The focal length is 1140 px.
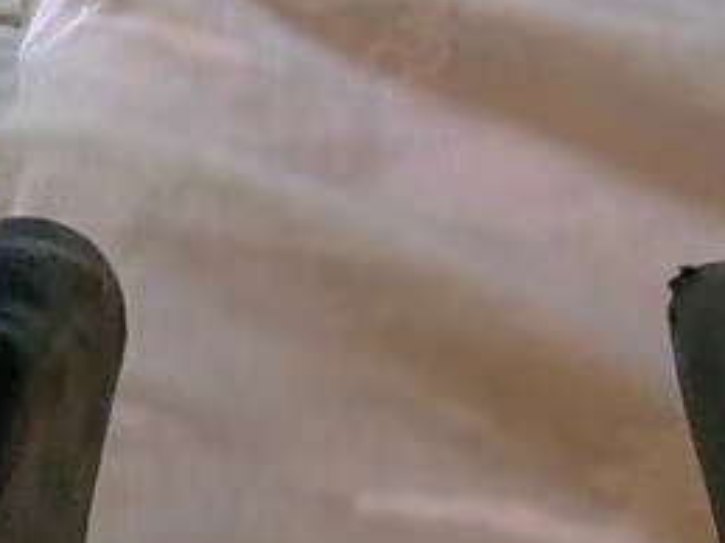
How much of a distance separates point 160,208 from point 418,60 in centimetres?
7.4

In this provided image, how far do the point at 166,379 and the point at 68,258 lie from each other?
0.13 metres

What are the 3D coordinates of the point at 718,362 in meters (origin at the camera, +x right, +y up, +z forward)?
(0.031, -0.008, 0.097)

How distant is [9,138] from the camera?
0.26m

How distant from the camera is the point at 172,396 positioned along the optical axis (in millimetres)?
220

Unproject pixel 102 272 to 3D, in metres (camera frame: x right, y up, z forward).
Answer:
(-0.023, 0.000, 0.099)

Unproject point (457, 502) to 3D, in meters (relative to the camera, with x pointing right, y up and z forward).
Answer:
(0.018, -0.043, 0.207)

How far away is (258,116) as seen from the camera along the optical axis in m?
0.27

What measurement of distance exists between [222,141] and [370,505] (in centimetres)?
9.6

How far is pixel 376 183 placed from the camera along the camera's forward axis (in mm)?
252

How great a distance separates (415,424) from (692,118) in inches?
4.13

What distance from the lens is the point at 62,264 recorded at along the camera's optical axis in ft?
0.30

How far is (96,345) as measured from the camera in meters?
0.09

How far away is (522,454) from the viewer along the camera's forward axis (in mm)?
212

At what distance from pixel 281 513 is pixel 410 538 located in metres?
0.02

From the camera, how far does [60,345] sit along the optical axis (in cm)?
8.1

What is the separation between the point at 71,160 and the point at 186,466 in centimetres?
8.4

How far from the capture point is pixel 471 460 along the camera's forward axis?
0.21 metres
